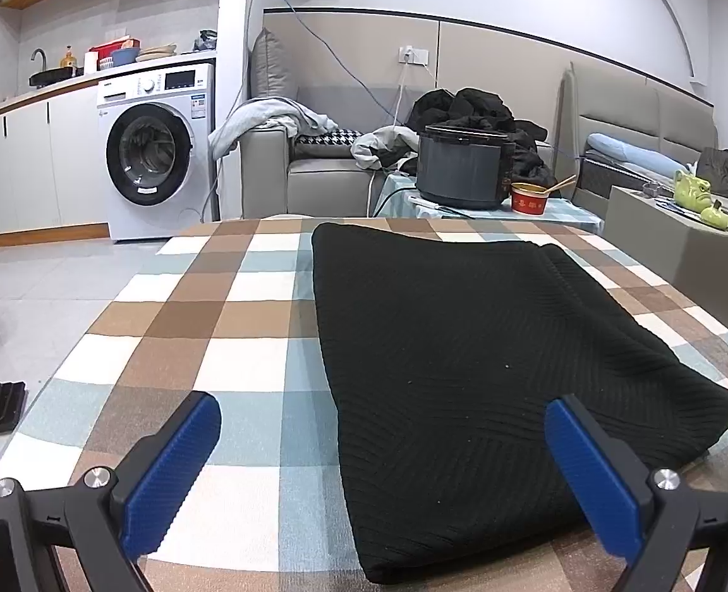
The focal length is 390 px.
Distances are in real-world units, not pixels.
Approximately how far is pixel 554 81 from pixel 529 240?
2.68 m

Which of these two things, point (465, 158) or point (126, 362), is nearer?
point (126, 362)

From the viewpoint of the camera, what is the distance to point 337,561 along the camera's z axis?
0.497ft

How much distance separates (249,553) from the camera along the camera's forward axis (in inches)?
5.92

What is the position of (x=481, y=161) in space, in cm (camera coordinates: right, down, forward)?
(36.6, -42.1, 114.1)

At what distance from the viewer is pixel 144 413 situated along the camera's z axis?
0.22m

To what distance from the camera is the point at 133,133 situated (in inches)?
67.12

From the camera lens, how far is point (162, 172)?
1.86 m

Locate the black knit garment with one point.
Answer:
(494,366)

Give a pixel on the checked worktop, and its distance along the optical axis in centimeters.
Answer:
[241,296], 38.1 centimeters

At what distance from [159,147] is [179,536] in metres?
2.15

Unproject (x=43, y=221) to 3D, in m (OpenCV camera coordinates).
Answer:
(-2.140, -0.475, 1.919)

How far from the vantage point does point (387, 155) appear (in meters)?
1.76

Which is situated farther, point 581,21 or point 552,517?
point 581,21

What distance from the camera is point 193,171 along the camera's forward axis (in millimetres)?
1862

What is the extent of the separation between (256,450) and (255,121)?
5.606 ft

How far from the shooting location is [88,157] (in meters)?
1.80

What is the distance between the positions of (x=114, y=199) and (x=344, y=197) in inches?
52.61

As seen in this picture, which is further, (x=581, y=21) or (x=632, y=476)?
(x=581, y=21)
